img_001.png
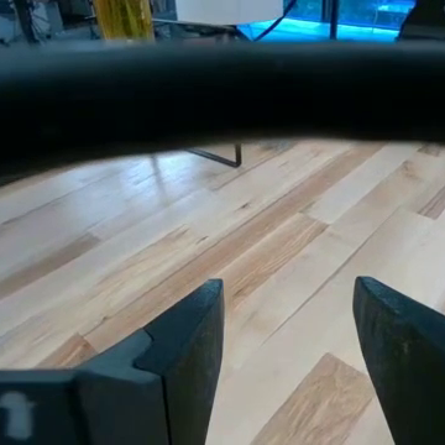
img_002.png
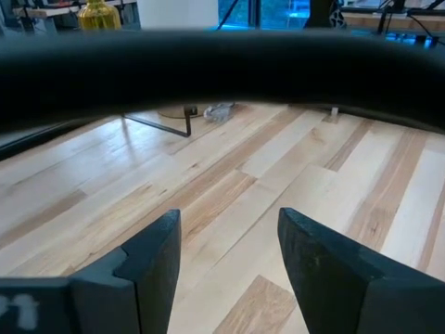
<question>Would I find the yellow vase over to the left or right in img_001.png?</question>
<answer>left</answer>
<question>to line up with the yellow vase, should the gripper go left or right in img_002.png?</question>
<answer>left</answer>
